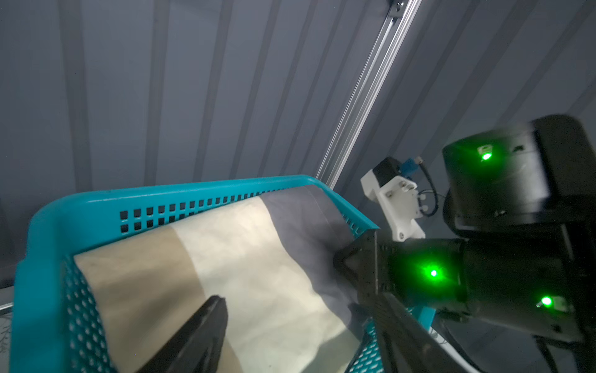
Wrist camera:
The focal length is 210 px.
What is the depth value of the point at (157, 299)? Around 172 mm.
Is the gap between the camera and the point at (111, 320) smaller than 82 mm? No.
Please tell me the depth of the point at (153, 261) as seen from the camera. Around 189 mm.
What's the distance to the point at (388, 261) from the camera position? Around 188 mm.
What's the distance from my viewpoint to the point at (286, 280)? Around 225 mm.
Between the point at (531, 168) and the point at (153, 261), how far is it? Around 285 mm.
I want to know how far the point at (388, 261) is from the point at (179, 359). Around 173 mm.
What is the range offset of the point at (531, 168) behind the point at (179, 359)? Around 60 mm.
